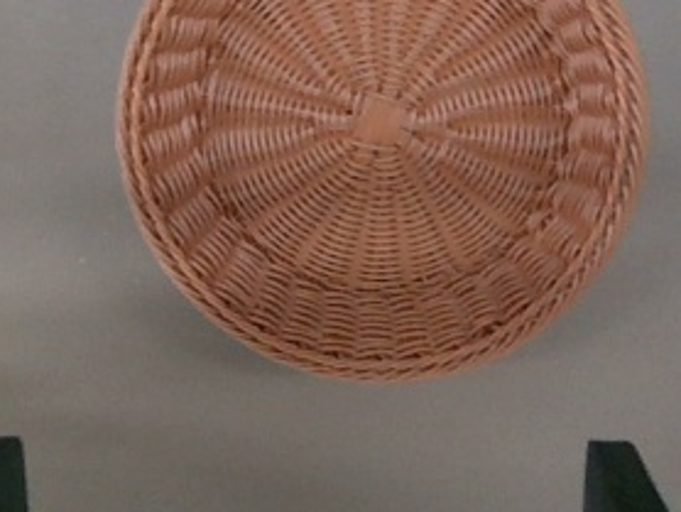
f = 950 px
Estimate depth: pixel <28, 290>. roughly 62.2 centimeters
Taking pixel <456, 52> as the closer one, how much farther is pixel <317, 420>? roughly 8.8 centimeters
Depth ordering question: pixel <515, 371> in front of pixel <567, 6> relative to the camera? (yes/no) no
